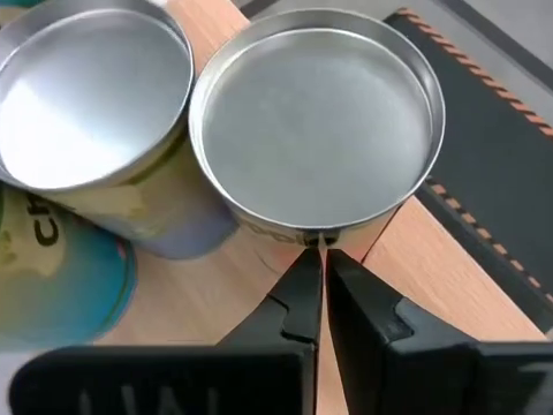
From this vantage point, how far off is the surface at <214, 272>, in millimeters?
189 mm.
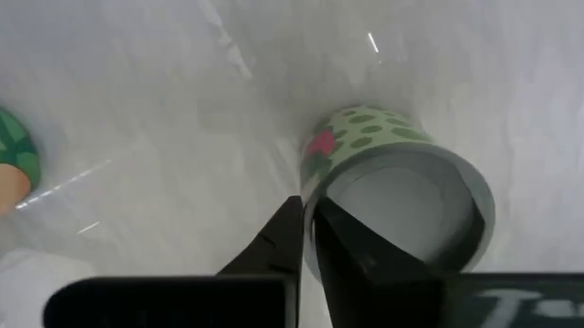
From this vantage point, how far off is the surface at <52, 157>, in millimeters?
156 mm.
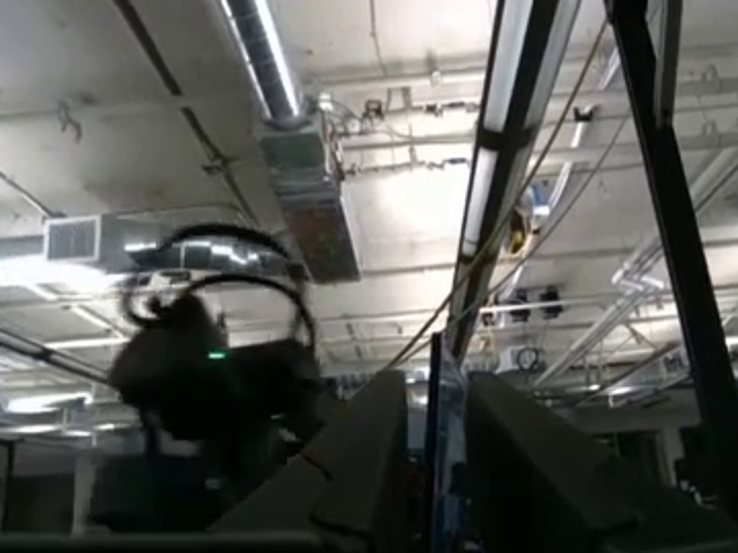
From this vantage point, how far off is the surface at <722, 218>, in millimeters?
4100 mm.
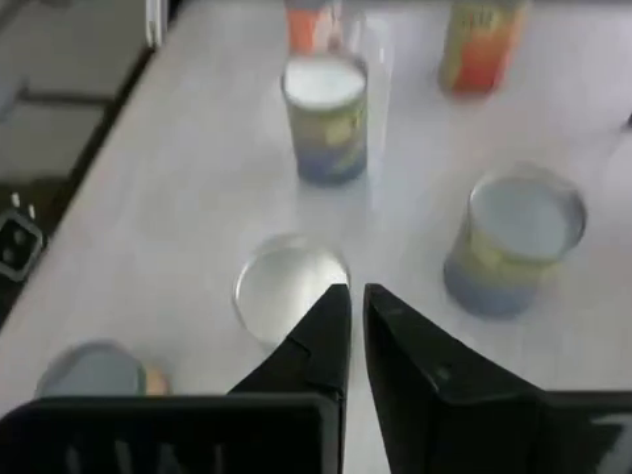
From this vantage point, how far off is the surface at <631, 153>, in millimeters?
380 mm.
